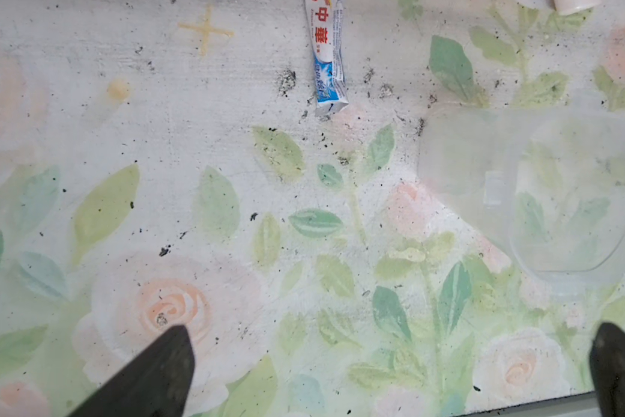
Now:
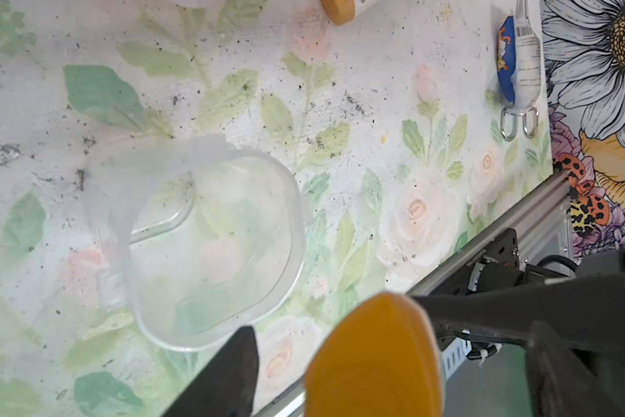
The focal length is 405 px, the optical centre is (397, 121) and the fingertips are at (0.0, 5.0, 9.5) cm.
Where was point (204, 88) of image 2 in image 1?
[521, 79]
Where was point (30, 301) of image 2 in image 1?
[368, 208]
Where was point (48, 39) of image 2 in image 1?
[429, 13]
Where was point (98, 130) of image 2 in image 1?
[440, 91]
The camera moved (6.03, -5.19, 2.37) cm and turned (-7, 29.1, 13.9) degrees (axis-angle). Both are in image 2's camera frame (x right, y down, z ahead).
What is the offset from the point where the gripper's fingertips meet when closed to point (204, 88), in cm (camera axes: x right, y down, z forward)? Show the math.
Match in image 1: (521, 79)
Lens distortion: small
Without the rotation = (521, 79) rotated by (7, -29.1, -13.9) degrees = (292, 25)
Shift in x = 292 − 204 = 88 px
Pixels from centre = 292 − 397 = -105 px
Depth = (focal length × move right − pixels from centre × move ahead) / shift = (405 × 6.03 − (-105) × 2.37) / 88 = (2442.15 − (-248.85)) / 88 = 2691 / 88 = 30.6 cm
Right of the camera = (x − centre x) × depth / focal length = (204 − 397) × 30.6 / 405 = -14.6 cm
Down from the camera = (y − centre y) × depth / focal length = (88 − 121) × 30.6 / 405 = -2.5 cm
From the fingertips = (right, down, depth) − fingertips = (-14.6, -2.5, 30.6) − (0.0, 5.0, 9.5) = (-14.6, -7.5, 21.1) cm
If I closed now, would that point be between the fingertips? no
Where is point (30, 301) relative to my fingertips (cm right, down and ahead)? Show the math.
Match in image 1: (368, 208)
Lens distortion: small
Without the rotation = (368, 208) rotated by (7, -29.1, -13.9) degrees = (159, 200)
Shift in x = 159 − 30 = 129 px
Pixels from centre = 159 − 397 = -238 px
Depth = (focal length × move right − pixels from centre × move ahead) / shift = (405 × 6.03 − (-238) × 2.37) / 129 = (2442.15 − (-564.06)) / 129 = 3006.21 / 129 = 23.3 cm
Right of the camera ≈ -21.1 cm
Down from the camera ≈ 9.8 cm
From the fingertips = (right, down, depth) − fingertips = (-21.1, 9.8, 23.3) − (0.0, 5.0, 9.5) = (-21.1, 4.8, 13.8) cm
If I closed now, would that point be between the fingertips? no
